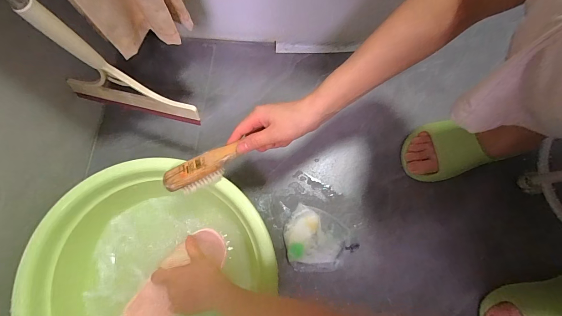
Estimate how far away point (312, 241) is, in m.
0.551
